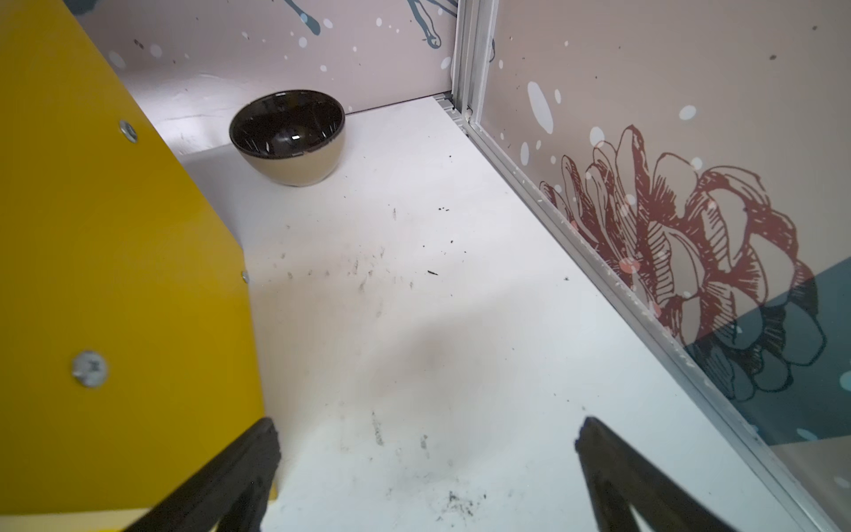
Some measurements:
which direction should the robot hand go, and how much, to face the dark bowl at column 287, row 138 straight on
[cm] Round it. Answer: left 16; up 5
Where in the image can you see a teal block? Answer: No teal block in this image
